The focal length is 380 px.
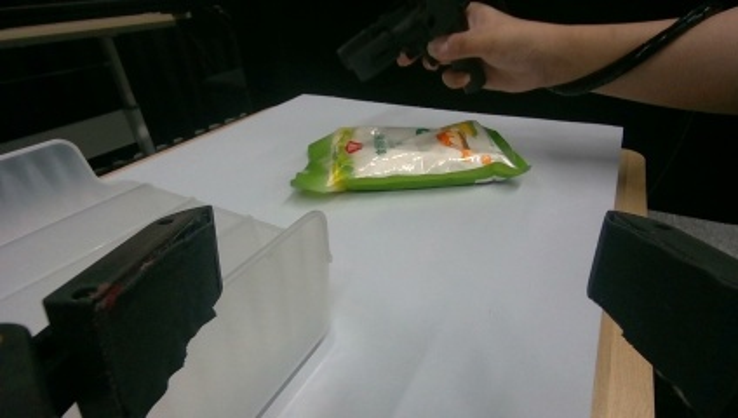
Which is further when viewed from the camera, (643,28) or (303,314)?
(643,28)

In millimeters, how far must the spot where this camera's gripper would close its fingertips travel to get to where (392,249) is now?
179

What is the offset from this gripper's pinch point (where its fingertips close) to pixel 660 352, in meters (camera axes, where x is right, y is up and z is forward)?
(0.046, -0.020, -0.042)

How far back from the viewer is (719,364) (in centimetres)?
6.1

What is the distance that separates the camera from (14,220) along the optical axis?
9.99 inches

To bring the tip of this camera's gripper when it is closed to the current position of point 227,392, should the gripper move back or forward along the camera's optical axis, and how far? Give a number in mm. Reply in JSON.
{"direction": "forward", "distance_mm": 39}

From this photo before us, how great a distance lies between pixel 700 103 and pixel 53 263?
1.693 ft

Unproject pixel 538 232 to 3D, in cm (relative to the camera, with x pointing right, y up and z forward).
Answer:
(13.4, -1.8, 29.8)

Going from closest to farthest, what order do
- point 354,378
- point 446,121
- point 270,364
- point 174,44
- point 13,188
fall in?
point 270,364
point 354,378
point 13,188
point 446,121
point 174,44

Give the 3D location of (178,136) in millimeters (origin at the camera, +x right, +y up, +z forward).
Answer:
(-1164, 444, 2295)

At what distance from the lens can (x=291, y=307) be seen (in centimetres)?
17.5

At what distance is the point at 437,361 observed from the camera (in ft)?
0.669

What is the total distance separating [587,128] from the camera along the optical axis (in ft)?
1.570

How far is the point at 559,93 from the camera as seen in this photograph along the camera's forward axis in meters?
0.366

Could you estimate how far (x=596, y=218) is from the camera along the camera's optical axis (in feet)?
1.019

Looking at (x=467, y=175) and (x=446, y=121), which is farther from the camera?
(x=446, y=121)

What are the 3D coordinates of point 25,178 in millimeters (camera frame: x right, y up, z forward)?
(-236, 21, 257)

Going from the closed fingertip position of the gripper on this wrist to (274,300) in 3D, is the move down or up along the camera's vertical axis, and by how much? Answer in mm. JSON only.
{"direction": "down", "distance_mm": 32}

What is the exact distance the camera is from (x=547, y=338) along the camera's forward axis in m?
0.212

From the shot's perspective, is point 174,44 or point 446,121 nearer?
point 446,121

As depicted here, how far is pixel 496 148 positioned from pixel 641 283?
0.318 meters

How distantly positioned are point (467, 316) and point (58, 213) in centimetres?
29.7

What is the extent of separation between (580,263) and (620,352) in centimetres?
7.1

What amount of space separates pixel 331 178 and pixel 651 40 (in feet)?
0.984

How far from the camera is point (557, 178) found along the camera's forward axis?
372 mm

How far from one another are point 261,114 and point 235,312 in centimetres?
53.2

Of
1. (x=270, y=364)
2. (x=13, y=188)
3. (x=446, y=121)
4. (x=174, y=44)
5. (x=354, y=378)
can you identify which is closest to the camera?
(x=270, y=364)
